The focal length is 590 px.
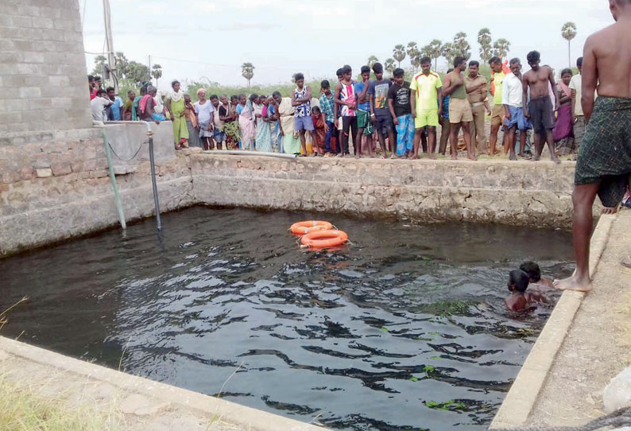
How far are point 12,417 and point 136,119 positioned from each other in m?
12.2

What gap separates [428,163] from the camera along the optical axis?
11336 mm

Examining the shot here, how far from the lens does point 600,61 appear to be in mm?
4496

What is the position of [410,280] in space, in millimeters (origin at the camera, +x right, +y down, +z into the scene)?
(1321, 901, 8219)

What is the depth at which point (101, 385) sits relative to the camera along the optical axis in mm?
3959

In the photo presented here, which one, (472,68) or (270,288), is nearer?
(270,288)

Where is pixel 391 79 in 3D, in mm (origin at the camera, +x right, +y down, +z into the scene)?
(1600, -2874, 12461)

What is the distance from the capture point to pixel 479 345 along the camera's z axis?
600cm

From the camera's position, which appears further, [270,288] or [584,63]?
[270,288]

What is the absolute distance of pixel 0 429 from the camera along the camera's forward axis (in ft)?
10.5

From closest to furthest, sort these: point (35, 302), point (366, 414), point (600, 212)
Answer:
point (366, 414), point (35, 302), point (600, 212)

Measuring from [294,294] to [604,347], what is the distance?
4.62 meters

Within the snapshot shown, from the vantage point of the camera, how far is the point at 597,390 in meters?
3.46

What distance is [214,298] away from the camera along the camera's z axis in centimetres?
797

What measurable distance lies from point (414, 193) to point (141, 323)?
6152mm

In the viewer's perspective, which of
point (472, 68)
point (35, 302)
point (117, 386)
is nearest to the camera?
point (117, 386)

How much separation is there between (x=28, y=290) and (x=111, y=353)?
3037mm

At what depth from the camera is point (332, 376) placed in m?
5.57

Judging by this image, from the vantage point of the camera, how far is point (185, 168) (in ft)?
46.5

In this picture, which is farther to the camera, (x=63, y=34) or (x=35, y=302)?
(x=63, y=34)

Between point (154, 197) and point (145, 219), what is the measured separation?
72 cm

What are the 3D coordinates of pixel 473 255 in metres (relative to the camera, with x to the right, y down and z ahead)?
(2.46, 0.63, 9.20)

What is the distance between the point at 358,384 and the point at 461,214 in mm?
6457
